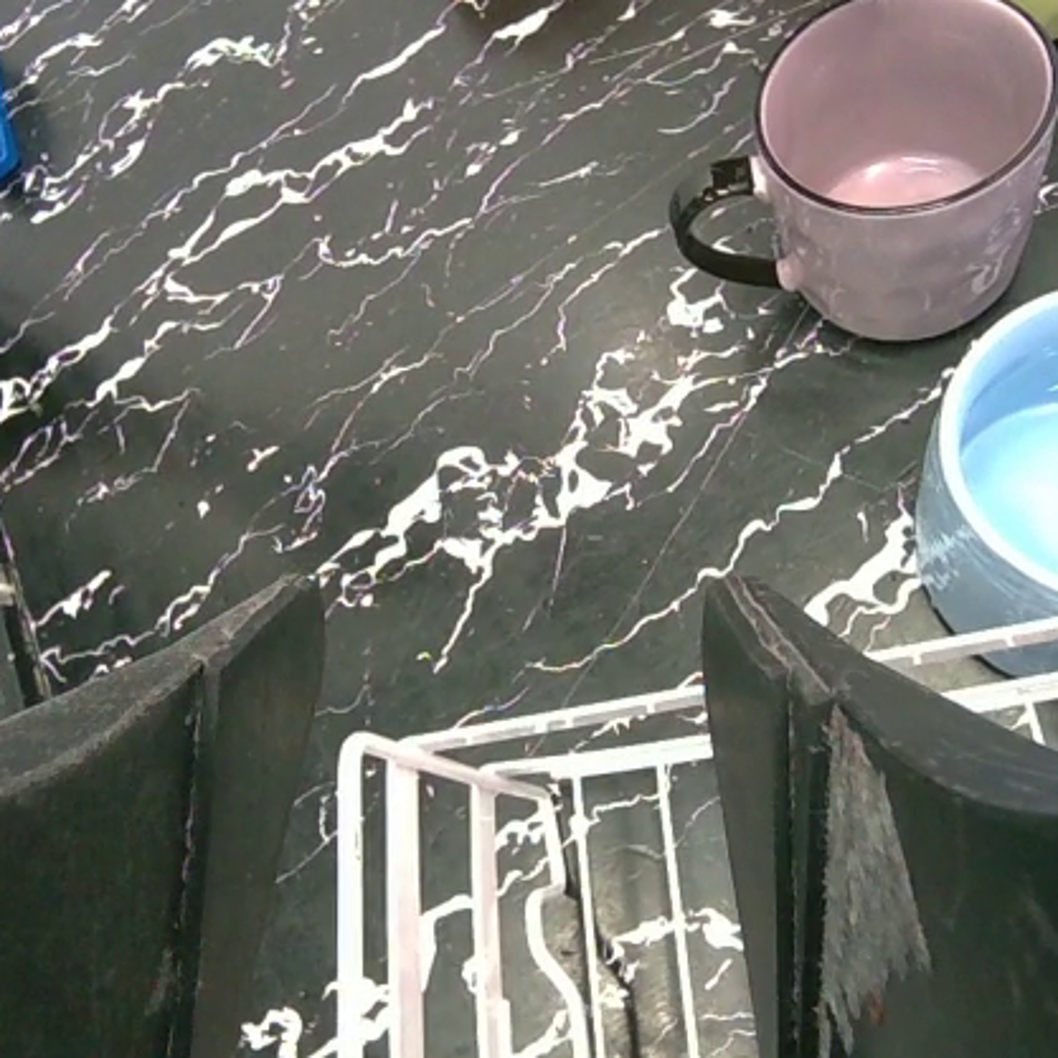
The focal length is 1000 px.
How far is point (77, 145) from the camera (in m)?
0.565
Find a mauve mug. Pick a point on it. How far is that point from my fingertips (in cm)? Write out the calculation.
Where the fingertips would meet: pixel (513, 593), depth: about 14.9 cm
Mauve mug: pixel (907, 110), depth: about 34.7 cm
Forward = object depth - fingertip depth = 34.7 - 14.9 = 19.8 cm
Right of the fingertips: about 12.7 cm
Down from the fingertips: about -14.7 cm
Distance = sqrt(forward^2 + right^2 + down^2) = sqrt(19.8^2 + 12.7^2 + (-14.7)^2) = 27.7 cm
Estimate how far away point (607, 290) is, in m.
0.414
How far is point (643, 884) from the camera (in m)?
0.324
